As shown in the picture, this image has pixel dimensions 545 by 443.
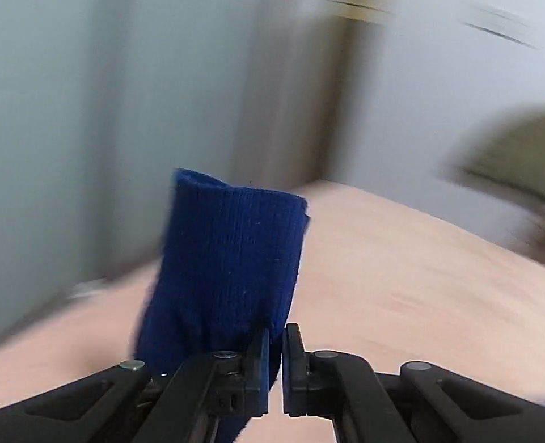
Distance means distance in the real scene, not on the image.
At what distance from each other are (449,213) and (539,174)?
1.179 feet

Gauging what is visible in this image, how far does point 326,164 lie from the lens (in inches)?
49.65

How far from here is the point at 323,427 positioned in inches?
11.18

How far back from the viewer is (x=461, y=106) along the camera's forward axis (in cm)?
129.2

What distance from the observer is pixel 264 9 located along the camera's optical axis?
4.469 ft

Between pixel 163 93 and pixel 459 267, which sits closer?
pixel 459 267

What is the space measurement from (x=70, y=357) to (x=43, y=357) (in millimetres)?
22

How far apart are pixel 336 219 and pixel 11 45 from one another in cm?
60.1

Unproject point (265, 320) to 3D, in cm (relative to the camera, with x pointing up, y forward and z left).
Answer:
(-2.9, 12.5, 0.2)

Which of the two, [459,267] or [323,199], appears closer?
[459,267]

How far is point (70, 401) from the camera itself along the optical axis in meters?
0.07

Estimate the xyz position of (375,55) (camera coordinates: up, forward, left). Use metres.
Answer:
(0.559, 1.333, -0.347)

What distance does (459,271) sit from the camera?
0.56 m

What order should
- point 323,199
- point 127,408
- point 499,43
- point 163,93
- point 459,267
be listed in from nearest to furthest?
point 127,408 → point 459,267 → point 323,199 → point 163,93 → point 499,43

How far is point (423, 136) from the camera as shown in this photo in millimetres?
1368

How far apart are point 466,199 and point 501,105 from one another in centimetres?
35.4

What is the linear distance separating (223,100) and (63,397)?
1.30 m

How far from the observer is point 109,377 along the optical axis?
0.279 ft

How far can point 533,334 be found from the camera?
0.44 m

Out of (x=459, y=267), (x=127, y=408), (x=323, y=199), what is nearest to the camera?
(x=127, y=408)

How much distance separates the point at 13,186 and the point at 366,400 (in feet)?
2.54

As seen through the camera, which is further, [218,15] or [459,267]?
[218,15]

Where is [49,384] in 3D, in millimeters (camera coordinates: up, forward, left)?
(-116, 260, 161)
